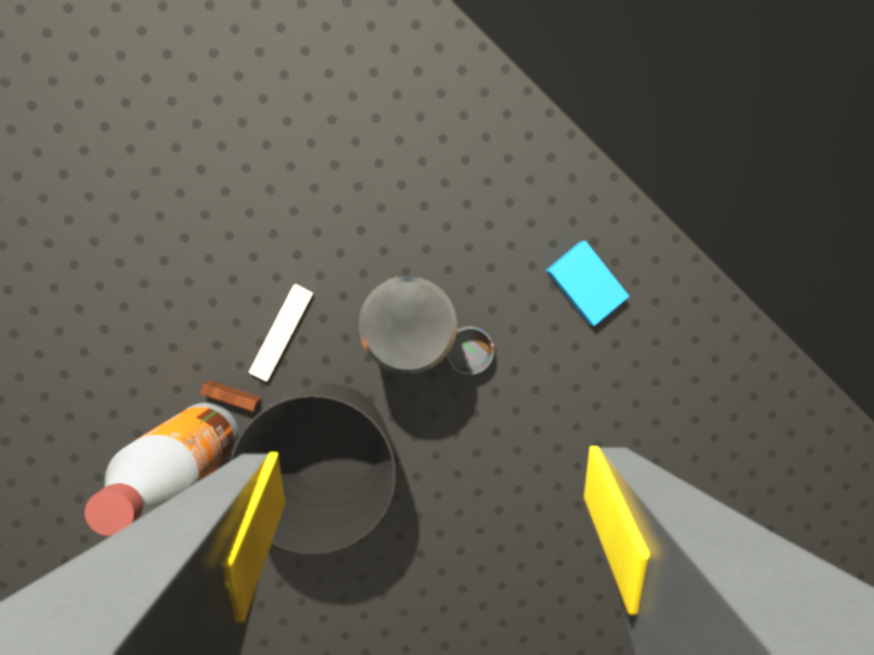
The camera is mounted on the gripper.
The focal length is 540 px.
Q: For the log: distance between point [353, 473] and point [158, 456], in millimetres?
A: 188
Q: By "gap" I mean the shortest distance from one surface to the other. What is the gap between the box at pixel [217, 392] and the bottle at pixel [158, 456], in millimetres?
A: 11
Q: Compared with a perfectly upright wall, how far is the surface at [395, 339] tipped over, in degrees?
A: 90
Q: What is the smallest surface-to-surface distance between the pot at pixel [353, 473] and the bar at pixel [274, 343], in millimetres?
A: 27
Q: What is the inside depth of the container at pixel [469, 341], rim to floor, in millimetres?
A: 21
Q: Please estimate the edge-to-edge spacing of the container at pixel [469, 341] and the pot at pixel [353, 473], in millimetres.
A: 78
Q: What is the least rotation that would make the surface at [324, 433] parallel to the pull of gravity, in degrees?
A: 90
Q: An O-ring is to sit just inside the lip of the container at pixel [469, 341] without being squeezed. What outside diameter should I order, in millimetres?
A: 41
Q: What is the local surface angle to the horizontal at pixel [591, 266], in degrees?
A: 0
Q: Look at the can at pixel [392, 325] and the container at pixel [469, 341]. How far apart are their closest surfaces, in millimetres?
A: 7
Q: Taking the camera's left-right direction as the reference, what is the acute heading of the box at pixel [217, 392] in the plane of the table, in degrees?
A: 20
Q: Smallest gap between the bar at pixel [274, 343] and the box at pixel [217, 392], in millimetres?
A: 19
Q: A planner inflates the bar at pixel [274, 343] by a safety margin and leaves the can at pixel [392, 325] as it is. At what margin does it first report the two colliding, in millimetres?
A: 53
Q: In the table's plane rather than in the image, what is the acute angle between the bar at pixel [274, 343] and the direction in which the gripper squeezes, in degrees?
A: 61
